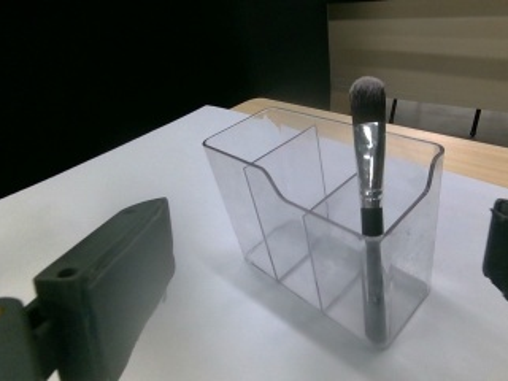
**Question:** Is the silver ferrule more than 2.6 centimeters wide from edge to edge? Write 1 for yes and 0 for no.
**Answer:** 0

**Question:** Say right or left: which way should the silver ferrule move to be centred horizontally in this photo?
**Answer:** left

